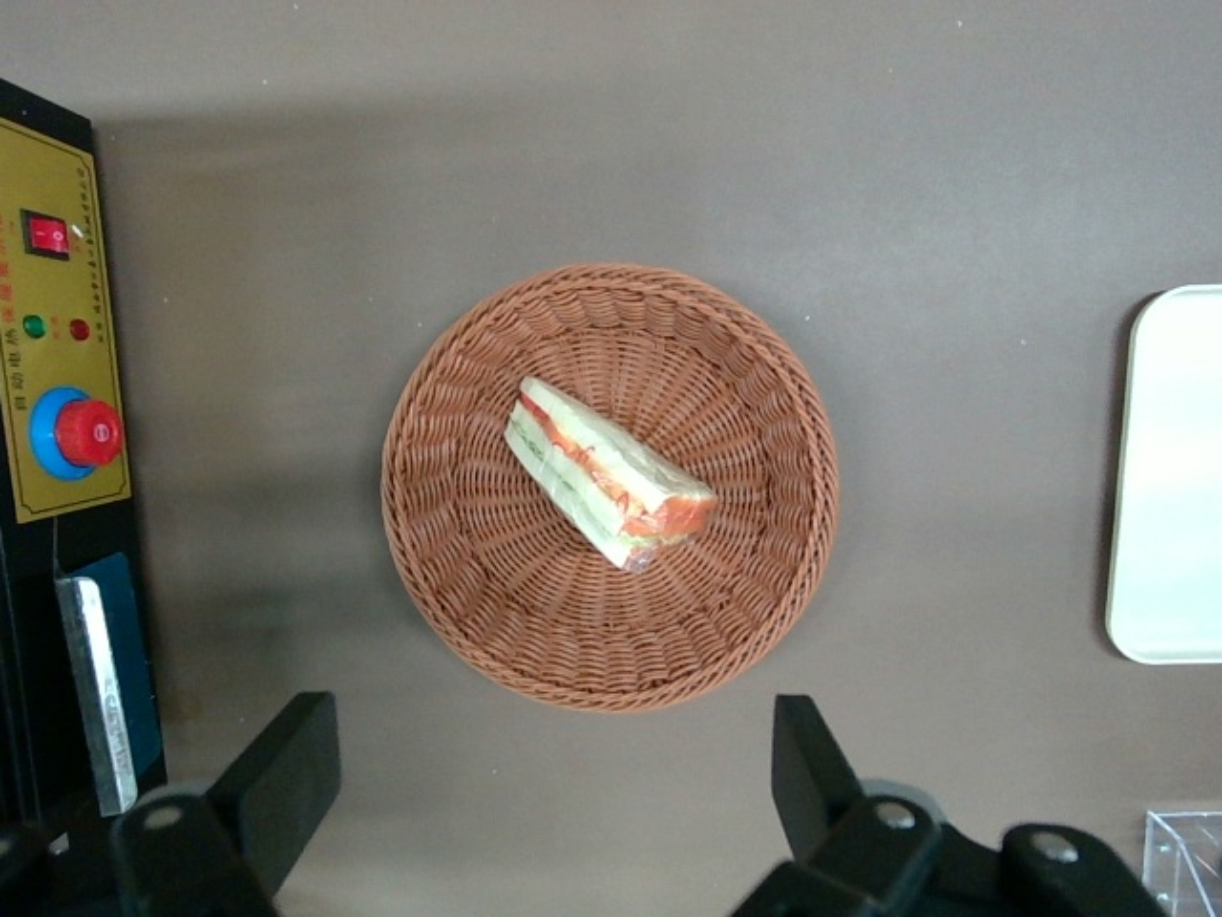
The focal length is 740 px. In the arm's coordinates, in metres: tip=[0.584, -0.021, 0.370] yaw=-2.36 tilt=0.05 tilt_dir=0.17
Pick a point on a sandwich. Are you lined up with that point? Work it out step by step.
Sandwich: at (608, 478)
Where the gripper would land: (611, 502)
Error right in the picture ≈ -0.002 m
Error up in the picture ≈ 0.012 m
Picture right, in the arm's axes = (cos(yaw), sin(yaw)) = (cos(-2.36), sin(-2.36)) = (-0.710, -0.704)
Picture up, in the arm's axes = (-sin(yaw), cos(yaw)) = (0.704, -0.710)
Move = error right × picture right + error up × picture up = -0.002 × (-0.710, -0.704) + 0.012 × (0.704, -0.710) = (0.010, -0.007) m
New position = tip + move = (0.584, -0.021) + (0.010, -0.007) = (0.594, -0.028) m
Length of the move = √(0.010² + (-0.007)²) = 0.012 m
Lined up (within 0.02 m)? 0.012 < 0.02, so yes
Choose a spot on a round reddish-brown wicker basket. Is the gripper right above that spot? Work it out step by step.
Round reddish-brown wicker basket: at (430, 497)
Where the gripper would land: (611, 502)
Error right in the picture ≈ -0.128 m
Error up in the picture ≈ -0.013 m
Picture right, in the arm's axes = (cos(yaw), sin(yaw)) = (cos(-2.36), sin(-2.36)) = (-0.710, -0.704)
Picture up, in the arm's axes = (-sin(yaw), cos(yaw)) = (0.704, -0.710)
Move = error right × picture right + error up × picture up = -0.128 × (-0.710, -0.704) + (-0.013) × (0.704, -0.710) = (0.082, 0.099) m
New position = tip + move = (0.584, -0.021) + (0.082, 0.099) = (0.666, 0.078) m
Length of the move = √(0.082² + 0.099²) = 0.129 m
Lined up (within 0.02 m)? 0.129 ≥ 0.02, so no
